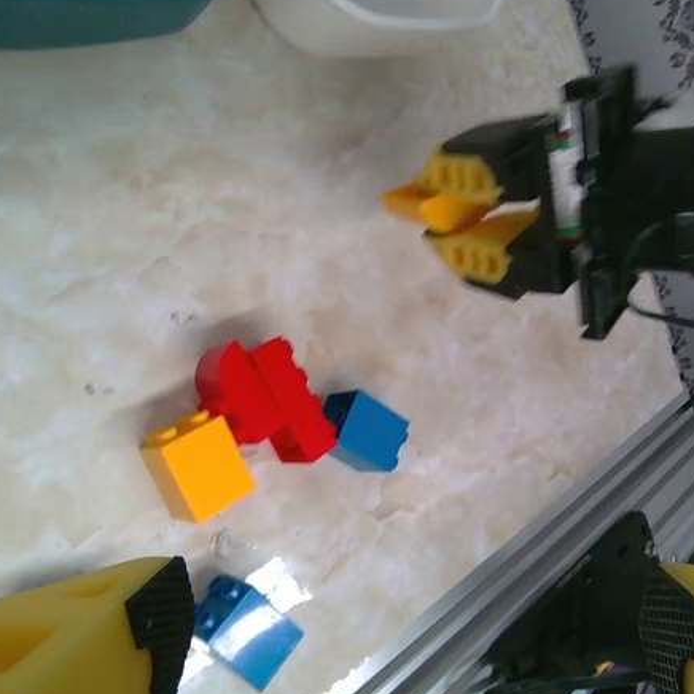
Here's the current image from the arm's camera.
A mislabeled point sits on the blue brick near (371, 430) although it was supposed to mark the yellow brick near (194, 462). Is the mistake an offset to the left or right?
right

Which of the blue brick near (371, 430) or the yellow brick near (194, 462) does not have the other one to its right, from the camera's view?
the blue brick

